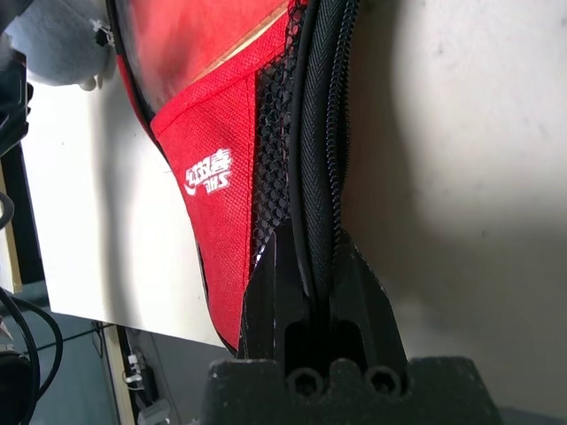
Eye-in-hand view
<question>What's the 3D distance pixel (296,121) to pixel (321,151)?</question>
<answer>12 mm</answer>
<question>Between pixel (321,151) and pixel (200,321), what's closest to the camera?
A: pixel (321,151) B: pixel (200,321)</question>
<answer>A</answer>
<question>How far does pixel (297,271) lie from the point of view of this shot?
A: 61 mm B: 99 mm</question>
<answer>B</answer>
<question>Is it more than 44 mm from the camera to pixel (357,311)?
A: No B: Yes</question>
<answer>B</answer>
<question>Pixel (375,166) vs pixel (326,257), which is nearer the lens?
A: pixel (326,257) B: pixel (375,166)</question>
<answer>A</answer>
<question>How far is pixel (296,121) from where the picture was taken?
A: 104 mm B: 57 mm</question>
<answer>A</answer>
